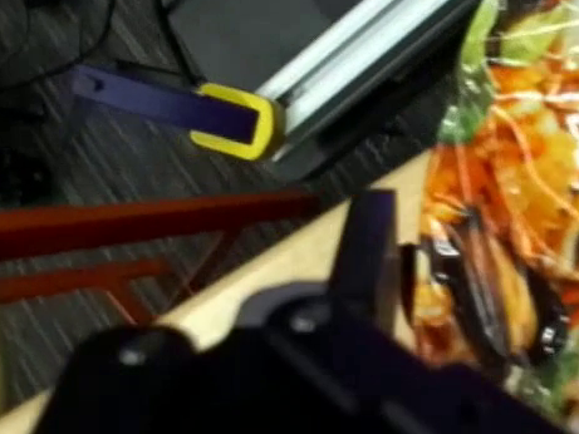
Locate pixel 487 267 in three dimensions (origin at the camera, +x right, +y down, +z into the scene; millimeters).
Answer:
(49, 13, 229)

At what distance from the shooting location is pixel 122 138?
1570 millimetres

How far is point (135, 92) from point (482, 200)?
0.205 m

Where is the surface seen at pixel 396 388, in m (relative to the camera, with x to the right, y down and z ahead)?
(0.011, 0.017, 0.095)

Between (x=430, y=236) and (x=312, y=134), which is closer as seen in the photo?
(x=430, y=236)

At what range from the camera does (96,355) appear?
111 mm

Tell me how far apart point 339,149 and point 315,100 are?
49 mm

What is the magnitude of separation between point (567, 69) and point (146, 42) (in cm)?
137.5

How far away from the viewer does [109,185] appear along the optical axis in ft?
5.185

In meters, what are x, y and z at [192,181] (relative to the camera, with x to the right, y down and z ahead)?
(-0.146, -0.058, 1.502)

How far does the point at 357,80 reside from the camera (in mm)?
392

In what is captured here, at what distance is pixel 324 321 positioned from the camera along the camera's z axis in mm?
115

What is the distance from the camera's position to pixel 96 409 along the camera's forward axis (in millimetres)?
103

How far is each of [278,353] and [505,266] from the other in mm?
127

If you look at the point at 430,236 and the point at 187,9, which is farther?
the point at 187,9

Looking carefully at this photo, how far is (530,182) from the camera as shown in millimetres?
221

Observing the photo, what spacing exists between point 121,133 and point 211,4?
112.7cm

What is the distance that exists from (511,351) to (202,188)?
4.204 ft

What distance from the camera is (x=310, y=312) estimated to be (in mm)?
116

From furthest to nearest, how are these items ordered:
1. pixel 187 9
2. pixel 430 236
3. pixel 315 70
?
pixel 187 9 > pixel 315 70 > pixel 430 236

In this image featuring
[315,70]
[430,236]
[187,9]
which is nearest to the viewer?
[430,236]

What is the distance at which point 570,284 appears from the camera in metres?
0.215
